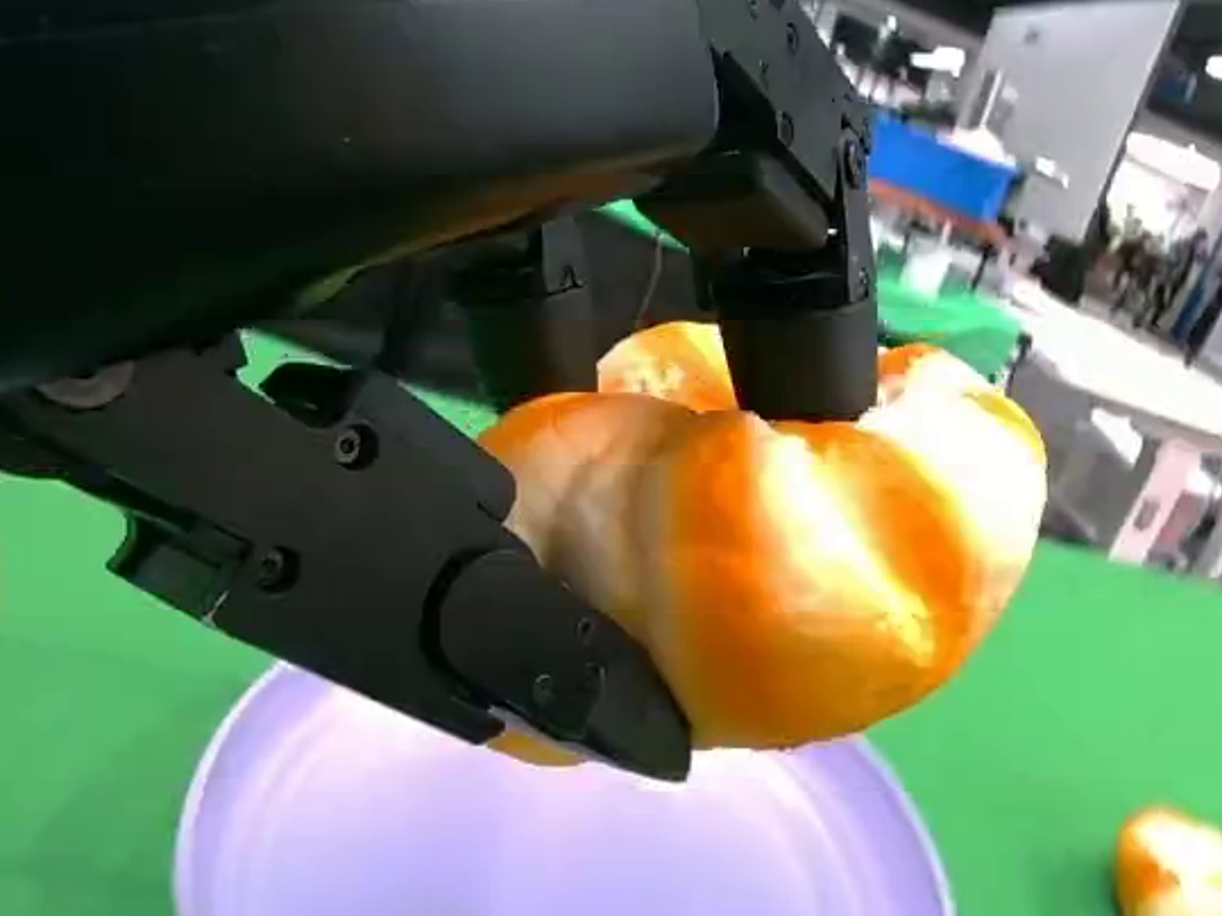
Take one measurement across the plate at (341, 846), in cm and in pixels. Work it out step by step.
Actual size: about 19.3 cm
Edge pixels: (187, 801), (910, 801)
Size in the image = 910 - 187 = 723 px
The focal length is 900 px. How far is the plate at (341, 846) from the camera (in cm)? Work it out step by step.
Distance from the camera = focal length * actual size / size in the image = 900 * 19.3 / 723 = 24.0 cm
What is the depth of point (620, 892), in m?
0.24
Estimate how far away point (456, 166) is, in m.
0.07
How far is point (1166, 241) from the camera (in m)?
5.10
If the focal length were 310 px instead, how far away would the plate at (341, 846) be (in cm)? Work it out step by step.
Distance from the camera = focal length * actual size / size in the image = 310 * 19.3 / 723 = 8.3 cm
